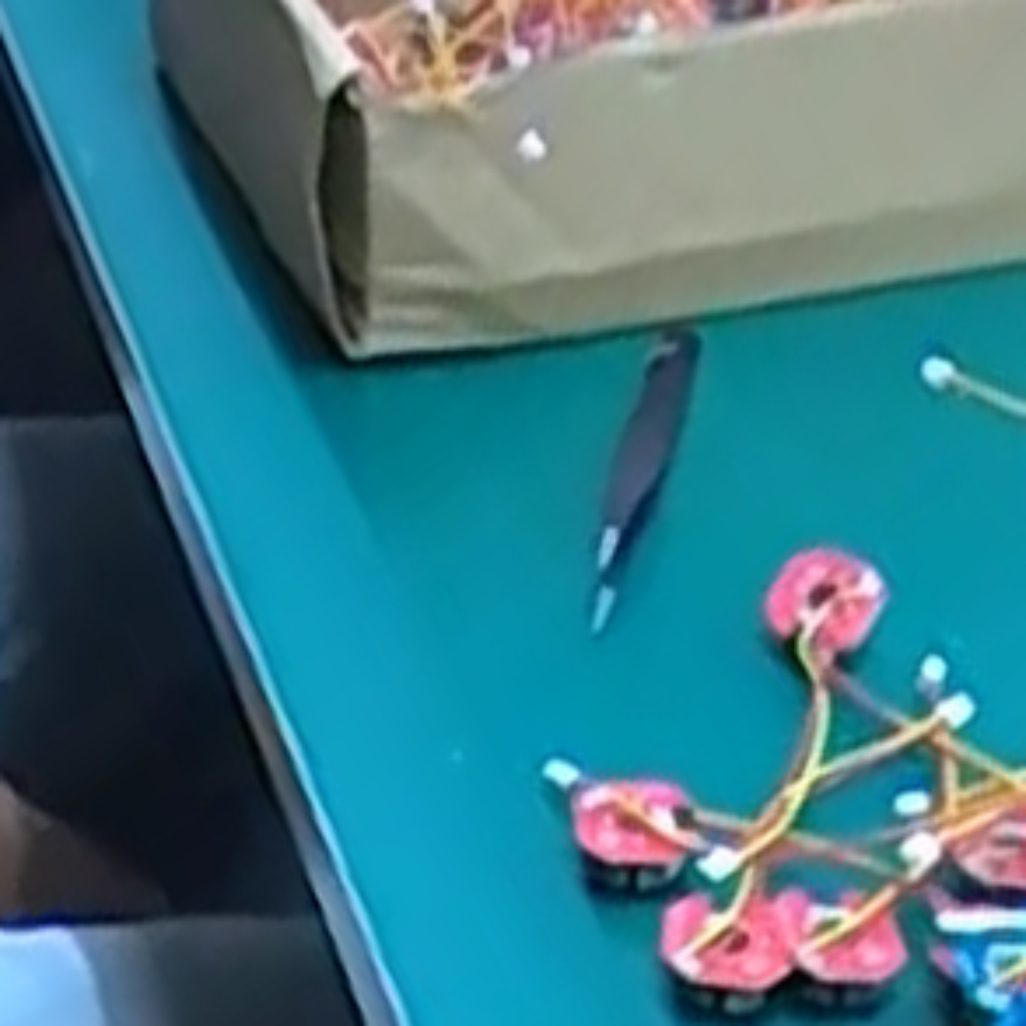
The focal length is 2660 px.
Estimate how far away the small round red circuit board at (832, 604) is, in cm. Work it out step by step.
Opposite edges: (771, 580), (875, 628)
Physical size ≈ 2.1 cm
Size in the image = √((875 - 771)² + (628 - 580)²) = 115 px
Depth = focal length × physical size / size in the image = 2660 × 2.1 / 115 = 48.6 cm
